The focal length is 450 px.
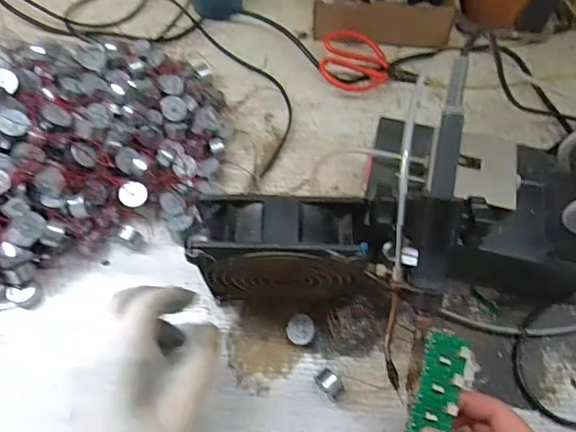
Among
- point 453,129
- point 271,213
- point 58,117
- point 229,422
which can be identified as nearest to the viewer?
point 453,129

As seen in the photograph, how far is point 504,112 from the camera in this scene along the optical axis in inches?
19.43

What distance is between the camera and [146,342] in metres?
0.291

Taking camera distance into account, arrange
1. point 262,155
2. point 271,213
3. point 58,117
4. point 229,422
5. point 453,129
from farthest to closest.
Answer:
point 262,155, point 58,117, point 229,422, point 271,213, point 453,129

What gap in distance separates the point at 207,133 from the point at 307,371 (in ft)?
0.804

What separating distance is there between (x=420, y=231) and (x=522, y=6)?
0.408 m

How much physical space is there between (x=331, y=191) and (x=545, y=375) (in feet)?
0.795

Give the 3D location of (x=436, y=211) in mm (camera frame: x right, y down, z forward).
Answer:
(88, -3, 267)

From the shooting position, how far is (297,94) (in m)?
0.503

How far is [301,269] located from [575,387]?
0.247 meters

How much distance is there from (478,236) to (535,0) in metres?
0.386

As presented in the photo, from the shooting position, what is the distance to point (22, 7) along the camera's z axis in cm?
53.7

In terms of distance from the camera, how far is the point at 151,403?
0.278 metres

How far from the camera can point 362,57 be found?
1.731 feet

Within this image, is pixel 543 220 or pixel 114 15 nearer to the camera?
pixel 543 220

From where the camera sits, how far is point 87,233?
40.2 cm

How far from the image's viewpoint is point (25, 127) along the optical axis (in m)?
0.382

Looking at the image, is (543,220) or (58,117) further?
(58,117)

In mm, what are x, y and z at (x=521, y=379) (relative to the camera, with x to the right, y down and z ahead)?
(191, 133, 368)

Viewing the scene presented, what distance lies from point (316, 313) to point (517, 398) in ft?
0.569

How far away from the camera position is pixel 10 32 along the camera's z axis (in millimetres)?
535

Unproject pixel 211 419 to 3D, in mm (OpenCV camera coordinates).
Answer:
(-60, 158, 350)

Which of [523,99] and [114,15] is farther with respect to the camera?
[114,15]
